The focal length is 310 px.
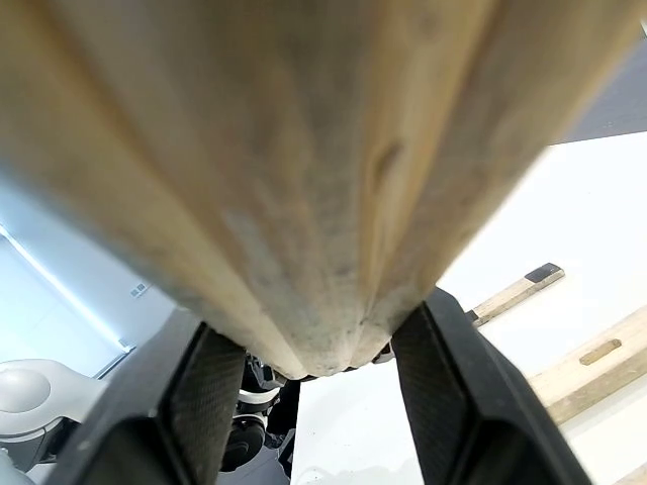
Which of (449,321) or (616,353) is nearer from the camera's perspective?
(449,321)

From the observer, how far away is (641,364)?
213mm

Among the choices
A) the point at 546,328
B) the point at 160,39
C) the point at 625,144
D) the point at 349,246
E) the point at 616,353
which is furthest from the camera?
the point at 625,144

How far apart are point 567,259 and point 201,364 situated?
42.7cm

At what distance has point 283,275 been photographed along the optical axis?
0.182 feet

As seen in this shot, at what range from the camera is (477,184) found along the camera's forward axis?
0.150ft

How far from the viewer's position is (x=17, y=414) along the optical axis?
0.249 meters

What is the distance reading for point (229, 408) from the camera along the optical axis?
0.079 m

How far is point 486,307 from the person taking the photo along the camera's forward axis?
366 millimetres

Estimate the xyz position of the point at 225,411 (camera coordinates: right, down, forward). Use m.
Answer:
(-0.024, 0.037, 0.076)

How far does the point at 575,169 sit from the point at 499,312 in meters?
0.330

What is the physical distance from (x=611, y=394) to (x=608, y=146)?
459 millimetres

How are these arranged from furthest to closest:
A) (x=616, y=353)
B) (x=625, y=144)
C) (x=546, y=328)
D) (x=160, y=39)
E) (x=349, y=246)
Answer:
(x=625, y=144) → (x=546, y=328) → (x=616, y=353) → (x=349, y=246) → (x=160, y=39)

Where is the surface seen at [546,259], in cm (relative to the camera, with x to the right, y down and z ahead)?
(27.8, -0.1, 38.3)

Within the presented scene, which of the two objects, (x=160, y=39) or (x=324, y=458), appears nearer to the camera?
(x=160, y=39)

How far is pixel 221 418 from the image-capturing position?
2.91 inches

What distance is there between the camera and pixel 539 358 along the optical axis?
278mm

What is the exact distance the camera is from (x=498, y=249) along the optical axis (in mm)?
472

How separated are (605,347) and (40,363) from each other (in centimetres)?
48.4

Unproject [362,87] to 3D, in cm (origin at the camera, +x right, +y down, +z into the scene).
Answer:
(0.4, -1.9, 3.3)

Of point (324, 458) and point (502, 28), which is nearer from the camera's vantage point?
point (502, 28)

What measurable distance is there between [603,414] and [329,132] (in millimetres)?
293

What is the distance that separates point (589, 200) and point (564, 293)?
0.620ft
